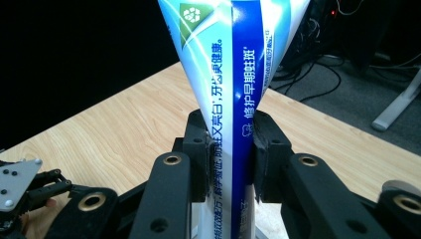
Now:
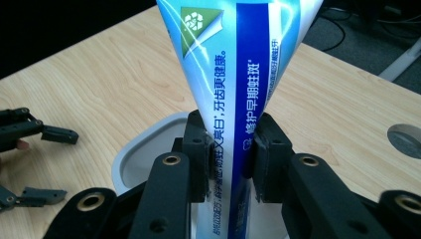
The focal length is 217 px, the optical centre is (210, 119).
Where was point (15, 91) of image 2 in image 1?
[43, 148]
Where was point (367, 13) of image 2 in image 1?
[359, 61]
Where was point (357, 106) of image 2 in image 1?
[352, 162]
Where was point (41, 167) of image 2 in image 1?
hidden
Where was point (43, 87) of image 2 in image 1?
[68, 144]
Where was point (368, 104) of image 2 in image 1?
[362, 160]
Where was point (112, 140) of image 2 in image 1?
hidden
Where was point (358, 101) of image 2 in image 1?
[353, 157]
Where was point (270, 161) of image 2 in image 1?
on the gripper
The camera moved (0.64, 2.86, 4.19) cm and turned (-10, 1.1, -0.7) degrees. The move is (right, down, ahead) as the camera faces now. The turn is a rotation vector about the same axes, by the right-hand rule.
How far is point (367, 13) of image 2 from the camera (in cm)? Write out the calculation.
Same point in image 1: (359, 61)
Lens distortion: small
Without the rotation = (359, 61) rotated by (10, -1.1, 0.7) degrees = (363, 21)
Disparity in y = 21 - 13 = 8 px, too small to triangulate
Estimated depth ≈ 123.9 cm
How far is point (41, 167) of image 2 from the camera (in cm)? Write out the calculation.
Same point in image 1: hidden, so can't triangulate
Estimated depth ≈ 28.0 cm
